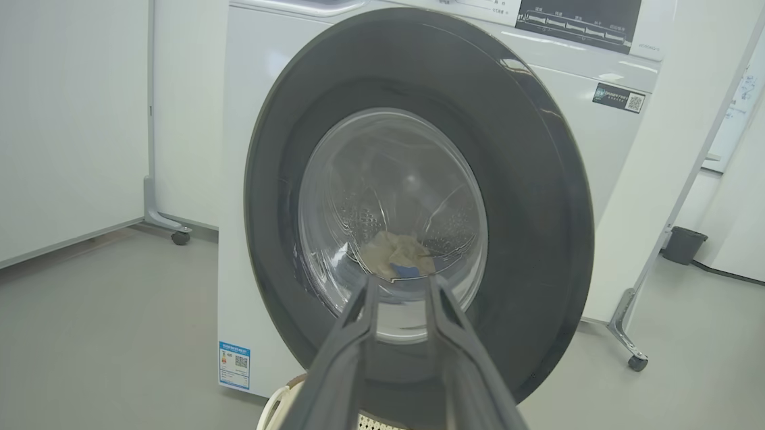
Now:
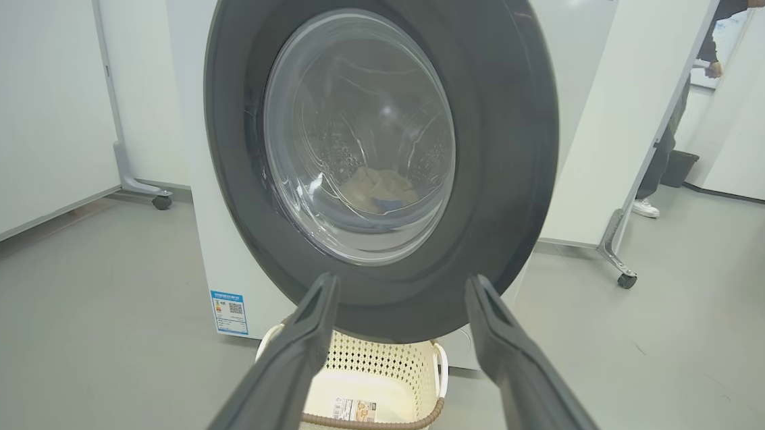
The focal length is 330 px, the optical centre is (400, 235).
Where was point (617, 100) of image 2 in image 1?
[630, 184]
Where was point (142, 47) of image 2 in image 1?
[188, 95]
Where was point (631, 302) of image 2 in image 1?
[640, 387]
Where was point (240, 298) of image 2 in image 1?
[247, 352]
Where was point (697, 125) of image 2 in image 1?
[706, 207]
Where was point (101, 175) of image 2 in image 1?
[127, 206]
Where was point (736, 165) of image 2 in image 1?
[745, 248]
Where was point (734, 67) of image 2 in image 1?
[742, 154]
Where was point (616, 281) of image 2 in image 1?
[626, 363]
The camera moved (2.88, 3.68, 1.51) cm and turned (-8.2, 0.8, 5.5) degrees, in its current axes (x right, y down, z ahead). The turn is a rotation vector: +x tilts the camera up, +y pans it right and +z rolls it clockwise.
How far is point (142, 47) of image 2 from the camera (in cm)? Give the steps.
In image 1: (188, 95)
Lens distortion: too large to triangulate
Depth ~ 98.9 cm
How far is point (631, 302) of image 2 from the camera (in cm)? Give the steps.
In image 1: (640, 387)
Lens distortion: small
With the camera's turn undone = (640, 387) rotated by (8.2, -0.8, -5.5) degrees = (632, 310)
Parallax in y = 310 - 302 = 8 px, too small to triangulate
Depth ~ 104.3 cm
